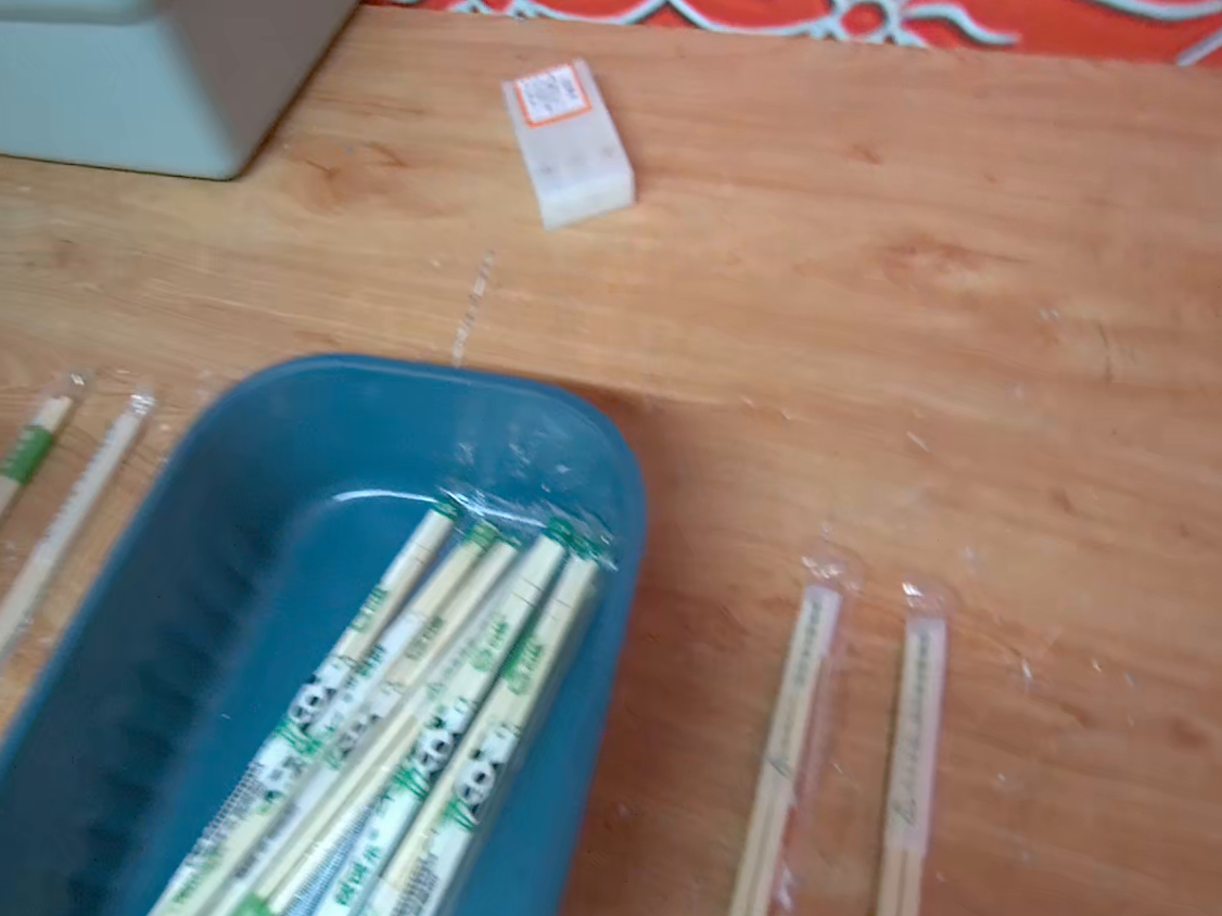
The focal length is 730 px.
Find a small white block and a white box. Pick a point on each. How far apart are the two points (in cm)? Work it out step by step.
Small white block: pixel (568, 140), depth ~ 37.8 cm
White box: pixel (134, 50), depth ~ 35.5 cm
Gap across the image ~ 21.4 cm
Depth gap = 37.8 - 35.5 = 2.3 cm
Straight-line distance = sqrt(gap across the image**2 + depth gap**2) = sqrt(21.4**2 + 2.3**2) = 21.5 cm
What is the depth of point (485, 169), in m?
0.403
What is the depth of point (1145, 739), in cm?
23.3
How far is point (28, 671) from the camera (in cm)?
29.8
